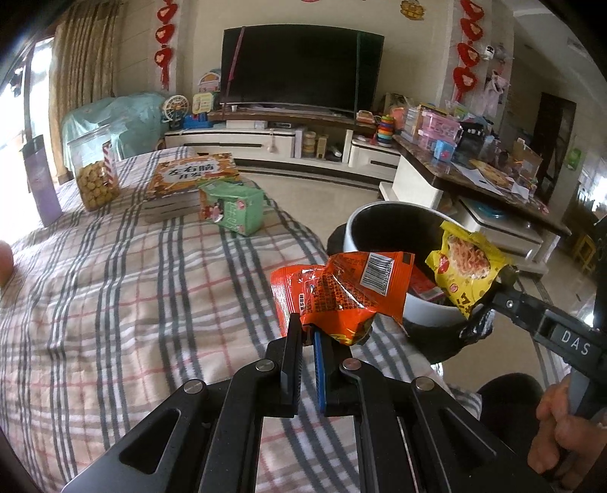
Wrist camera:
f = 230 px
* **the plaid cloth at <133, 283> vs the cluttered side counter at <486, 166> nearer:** the plaid cloth
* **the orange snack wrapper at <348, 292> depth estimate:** 11 centimetres
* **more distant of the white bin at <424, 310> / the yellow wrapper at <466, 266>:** the white bin
